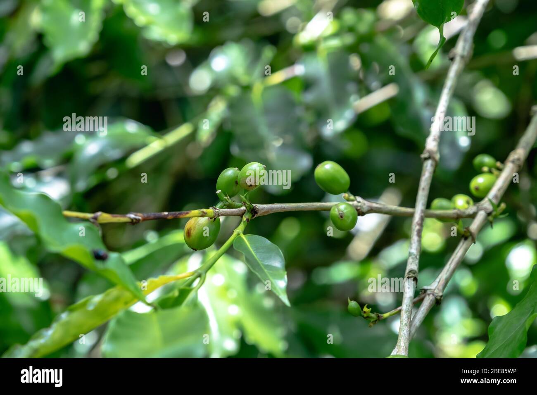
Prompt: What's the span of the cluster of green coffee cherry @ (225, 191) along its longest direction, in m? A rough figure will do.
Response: Roughly 0.04m.

